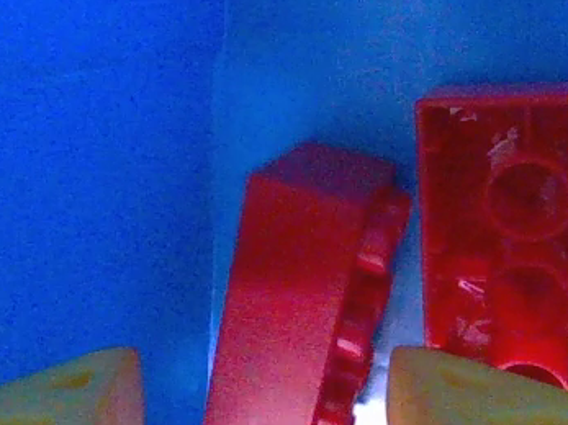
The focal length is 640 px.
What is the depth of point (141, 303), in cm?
12.5
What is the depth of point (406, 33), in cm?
11.8
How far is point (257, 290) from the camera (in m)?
0.11
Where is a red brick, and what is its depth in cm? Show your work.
Position in the image: (293, 348)
Opposite edges: (222, 319), (372, 356)
Size in pixels = sqrt((372 - 222)**2 + (356 - 319)**2) = 154 px
Real size ~ 2.6 cm
Distance = focal length * real size / size in pixels = 640 * 2.6 / 154 = 10.8 cm
